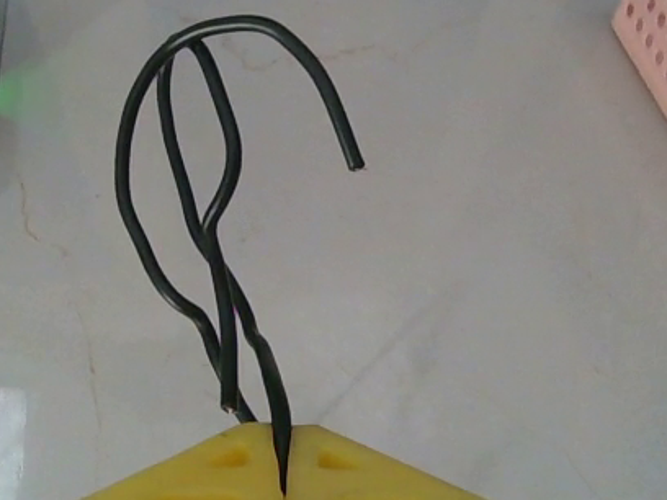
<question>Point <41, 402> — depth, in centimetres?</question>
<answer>26.8</answer>
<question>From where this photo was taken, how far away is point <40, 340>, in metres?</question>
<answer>0.283</answer>
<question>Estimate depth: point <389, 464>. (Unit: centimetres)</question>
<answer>8.1</answer>
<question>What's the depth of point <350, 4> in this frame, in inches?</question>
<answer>17.1</answer>
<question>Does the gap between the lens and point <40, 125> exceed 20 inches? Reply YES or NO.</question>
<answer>NO</answer>
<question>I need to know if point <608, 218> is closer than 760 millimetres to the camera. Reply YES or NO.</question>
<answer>YES</answer>
